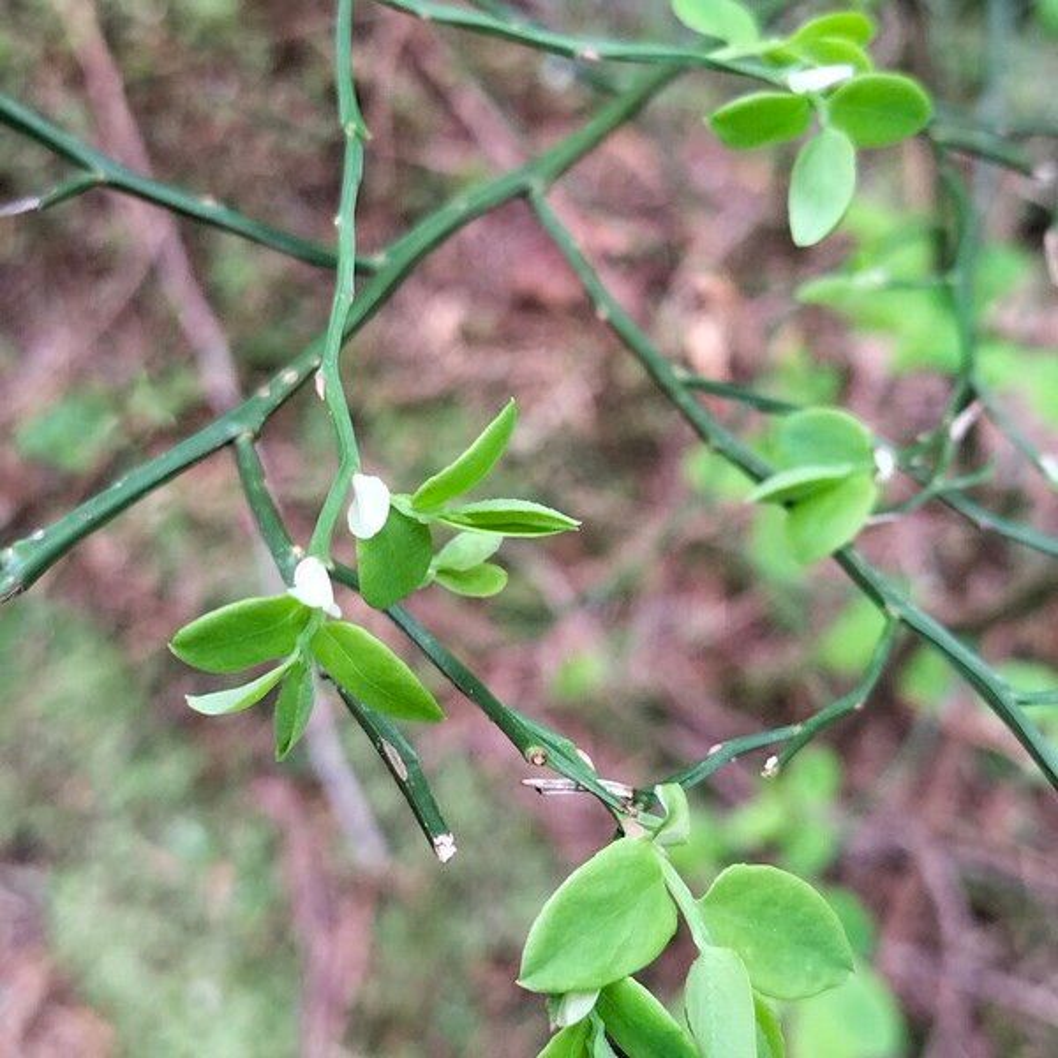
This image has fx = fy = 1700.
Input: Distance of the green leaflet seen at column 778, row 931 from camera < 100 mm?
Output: No
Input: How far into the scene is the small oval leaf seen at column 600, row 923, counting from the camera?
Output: 6.6 in
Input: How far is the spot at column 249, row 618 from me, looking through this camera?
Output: 6.8 in
